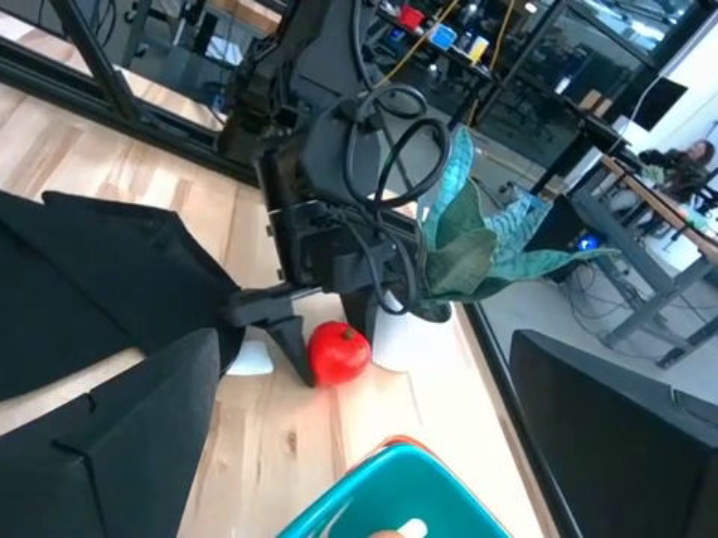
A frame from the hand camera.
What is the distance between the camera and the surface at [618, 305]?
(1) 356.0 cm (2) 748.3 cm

(1)

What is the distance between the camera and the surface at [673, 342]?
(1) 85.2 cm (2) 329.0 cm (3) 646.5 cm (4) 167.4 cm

(2)

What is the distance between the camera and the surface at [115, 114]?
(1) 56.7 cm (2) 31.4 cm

(1)

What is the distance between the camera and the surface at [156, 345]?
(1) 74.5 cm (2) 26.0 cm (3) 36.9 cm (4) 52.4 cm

(3)

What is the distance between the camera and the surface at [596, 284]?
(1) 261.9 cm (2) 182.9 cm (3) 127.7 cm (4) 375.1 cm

(4)

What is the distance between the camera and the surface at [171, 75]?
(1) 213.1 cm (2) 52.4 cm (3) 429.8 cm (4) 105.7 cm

(1)

